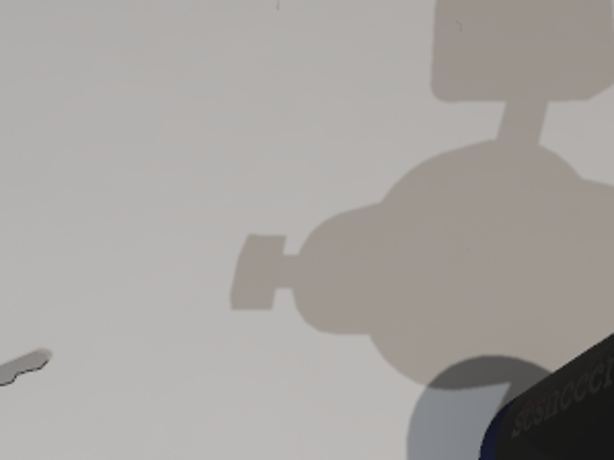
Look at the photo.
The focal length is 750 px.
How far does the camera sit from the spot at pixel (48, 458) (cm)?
24.7
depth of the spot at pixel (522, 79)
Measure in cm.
36.1
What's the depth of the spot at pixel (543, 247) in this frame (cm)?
31.9
